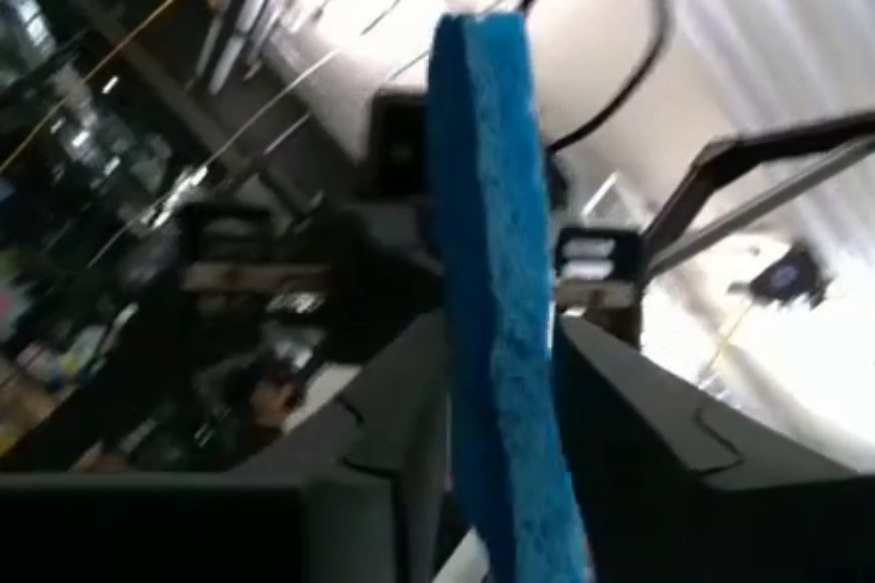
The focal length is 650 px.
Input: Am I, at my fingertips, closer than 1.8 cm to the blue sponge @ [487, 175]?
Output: Nope.
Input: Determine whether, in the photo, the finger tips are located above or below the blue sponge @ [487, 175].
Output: Below.
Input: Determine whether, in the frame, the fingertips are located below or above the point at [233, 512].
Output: Above.
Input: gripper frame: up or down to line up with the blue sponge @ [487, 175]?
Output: Up.
